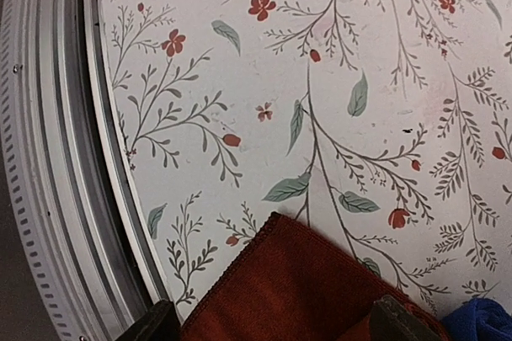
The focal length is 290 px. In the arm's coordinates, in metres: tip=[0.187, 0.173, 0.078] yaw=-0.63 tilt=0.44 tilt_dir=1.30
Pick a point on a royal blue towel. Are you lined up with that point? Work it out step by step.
Royal blue towel: at (482, 329)
Where the gripper would land: (292, 256)
Offset right in the picture: about 0.112 m
Offset up in the picture: about -0.043 m
Picture right, in the arm's axes = (cos(yaw), sin(yaw)) = (cos(-0.63), sin(-0.63)) = (0.808, -0.589)
Picture up, in the arm's axes = (-sin(yaw), cos(yaw)) = (0.589, 0.808)
Move = offset right * picture right + offset up * picture up = 0.112 * (0.808, -0.589) + (-0.043) * (0.589, 0.808) = (0.065, -0.101) m
New position = tip + move = (0.187, 0.173) + (0.065, -0.101) = (0.252, 0.072) m
Length of the move = sqrt(0.065^2 + (-0.101)^2) = 0.120 m
Lined up (within 0.02 m)? 0.120 >= 0.02, so no
